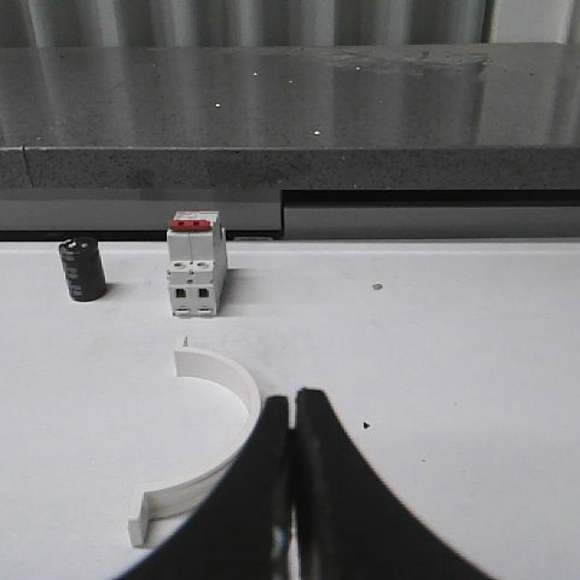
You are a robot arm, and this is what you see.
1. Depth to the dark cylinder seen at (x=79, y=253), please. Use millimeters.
Approximately 469 millimeters.
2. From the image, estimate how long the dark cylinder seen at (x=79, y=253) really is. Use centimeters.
Approximately 5.2 centimeters.
